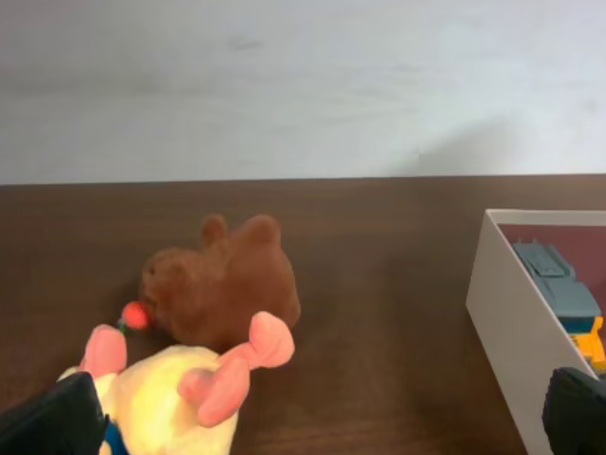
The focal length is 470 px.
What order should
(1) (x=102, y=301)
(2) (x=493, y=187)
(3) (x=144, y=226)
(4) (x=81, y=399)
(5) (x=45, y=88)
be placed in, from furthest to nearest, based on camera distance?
(2) (x=493, y=187)
(5) (x=45, y=88)
(3) (x=144, y=226)
(1) (x=102, y=301)
(4) (x=81, y=399)

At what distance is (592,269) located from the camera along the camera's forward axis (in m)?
0.366

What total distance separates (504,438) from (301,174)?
0.421m

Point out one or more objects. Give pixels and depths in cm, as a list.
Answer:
- container (514, 331): 29.1 cm
- brown plush (219, 278): 32.8 cm
- cream plush (176, 403): 23.6 cm

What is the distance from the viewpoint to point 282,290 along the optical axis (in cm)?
33.1

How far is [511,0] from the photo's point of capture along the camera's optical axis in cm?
53.5

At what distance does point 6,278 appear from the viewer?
0.435 m

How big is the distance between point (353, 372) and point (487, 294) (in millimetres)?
114

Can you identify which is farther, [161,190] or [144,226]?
[161,190]

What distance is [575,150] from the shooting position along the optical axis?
0.630 meters

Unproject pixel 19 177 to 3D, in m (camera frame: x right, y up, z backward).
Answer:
(-0.359, 0.063, -0.610)

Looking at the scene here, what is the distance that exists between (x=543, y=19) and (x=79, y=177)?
60.9 centimetres

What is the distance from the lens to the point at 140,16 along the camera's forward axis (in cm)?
52.7

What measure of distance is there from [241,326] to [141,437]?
0.104 metres

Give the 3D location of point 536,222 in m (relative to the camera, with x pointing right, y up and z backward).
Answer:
(0.177, 0.004, -0.345)

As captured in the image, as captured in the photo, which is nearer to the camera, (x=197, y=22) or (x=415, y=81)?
(x=197, y=22)

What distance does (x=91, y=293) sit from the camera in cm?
41.6

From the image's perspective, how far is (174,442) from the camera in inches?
9.16
